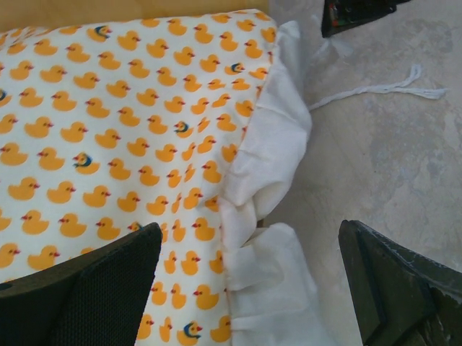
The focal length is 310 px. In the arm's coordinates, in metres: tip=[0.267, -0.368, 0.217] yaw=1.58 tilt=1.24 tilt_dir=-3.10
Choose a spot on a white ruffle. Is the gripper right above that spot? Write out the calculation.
White ruffle: at (270, 282)
Going straight down, the gripper lands at: (269, 252)
Gap right in the image ~ 0.001 m
Gap up in the image ~ -0.020 m
Image right, in the arm's axes = (cos(yaw), sin(yaw)) = (cos(1.58), sin(1.58)) = (-0.009, 1.000)
Image up, in the arm's axes = (-sin(yaw), cos(yaw)) = (-1.000, -0.009)
Move = gap right * image right + gap up * image up = 0.001 * (-0.009, 1.000) + (-0.020) * (-1.000, -0.009) = (0.020, 0.001) m
New position = tip + move = (0.267, -0.368) + (0.020, 0.001) = (0.287, -0.367) m
Distance to move = sqrt(0.020**2 + 0.001**2) = 0.02002 m
Lined up (within 0.02 m)? 0.02002 >= 0.02, so no
